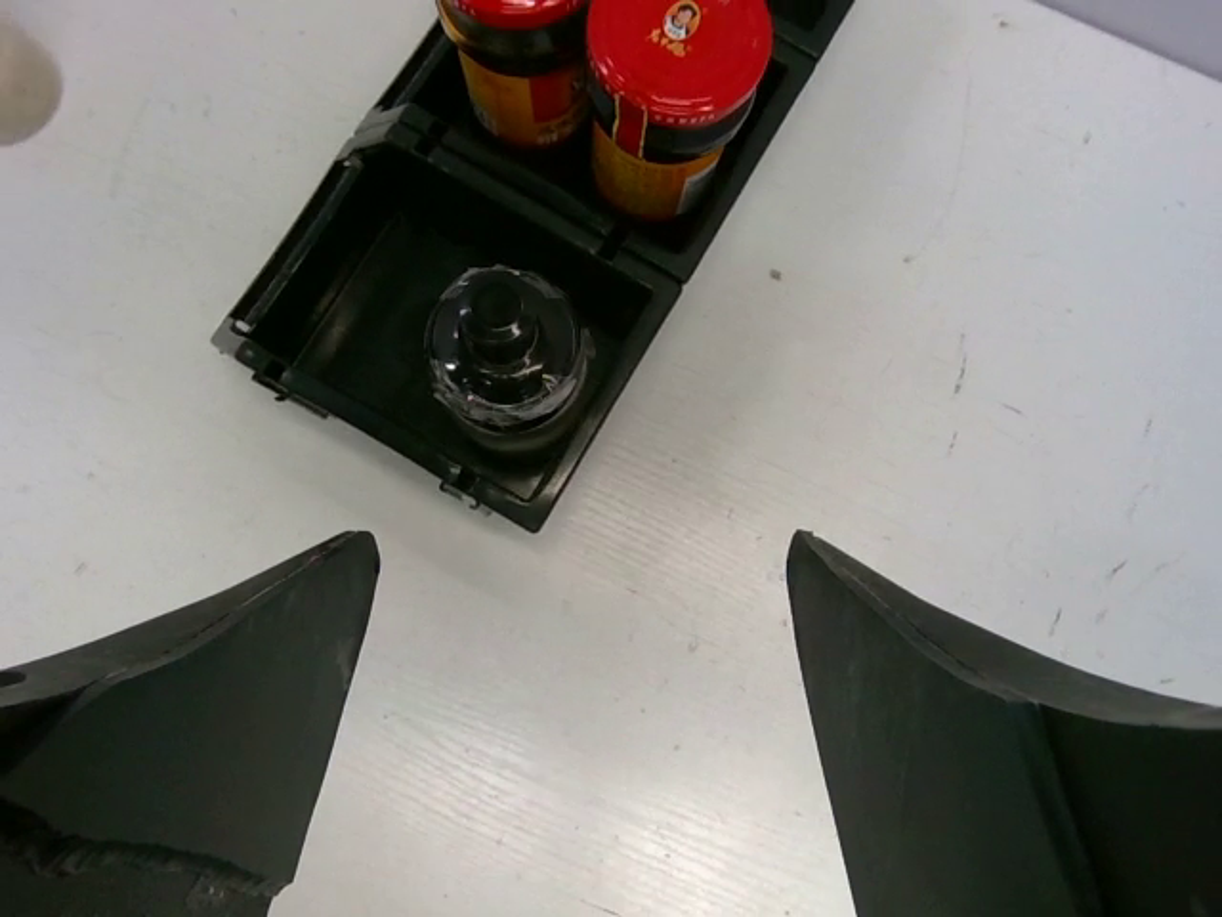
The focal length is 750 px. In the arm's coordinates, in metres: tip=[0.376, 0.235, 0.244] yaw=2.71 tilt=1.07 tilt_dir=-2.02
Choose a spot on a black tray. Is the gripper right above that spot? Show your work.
Black tray: pixel (422, 201)
Going straight down, the gripper lands at: (580, 587)
Gap right in the picture ≈ -0.080 m
Gap up in the picture ≈ 0.181 m
Picture right, in the arm's axes = (cos(yaw), sin(yaw)) = (cos(2.71), sin(2.71)) = (-0.908, 0.418)
Picture up, in the arm's axes = (-sin(yaw), cos(yaw)) = (-0.418, -0.908)
Move = gap right × picture right + gap up × picture up = -0.080 × (-0.908, 0.418) + 0.181 × (-0.418, -0.908) = (-0.003, -0.198) m
New position = tip + move = (0.376, 0.235) + (-0.003, -0.198) = (0.373, 0.037) m
Distance to move = √((-0.003)² + (-0.198)²) = 0.198 m
Lined up (within 0.02 m)? 0.198 ≥ 0.02, so no
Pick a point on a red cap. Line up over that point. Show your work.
Red cap: pixel (684, 62)
Going straight down, the gripper lands at: (580, 587)
Gap right in the picture ≈ 0.033 m
Gap up in the picture ≈ 0.178 m
Picture right, in the arm's axes = (cos(yaw), sin(yaw)) = (cos(2.71), sin(2.71)) = (-0.908, 0.418)
Picture up, in the arm's axes = (-sin(yaw), cos(yaw)) = (-0.418, -0.908)
Move = gap right × picture right + gap up × picture up = 0.033 × (-0.908, 0.418) + 0.178 × (-0.418, -0.908) = (-0.104, -0.148) m
New position = tip + move = (0.376, 0.235) + (-0.104, -0.148) = (0.272, 0.087) m
Distance to move = √((-0.104)² + (-0.148)²) = 0.181 m
Already lined up (within 0.02 m)? 0.181 ≥ 0.02, so no
